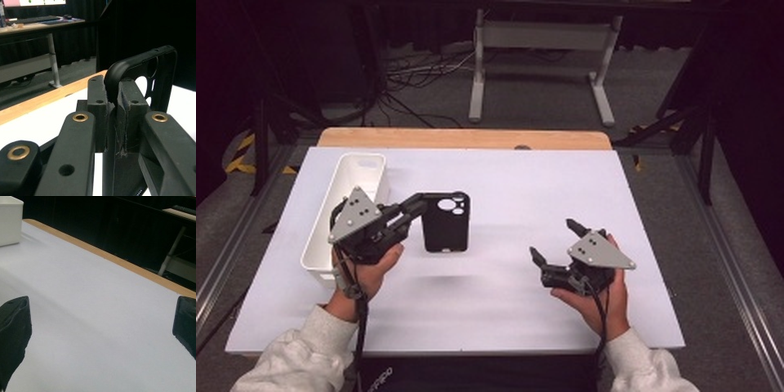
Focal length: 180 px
deeper object, pixel (79, 216) vs pixel (48, 269): pixel (79, 216)
pixel (175, 271) vs pixel (75, 278) nearer camera: pixel (75, 278)
measured distance pixel (127, 234) to pixel (48, 269) (m): 1.89
pixel (176, 353) depth from viewpoint (m): 0.26
pixel (105, 232) depth value (m): 1.57
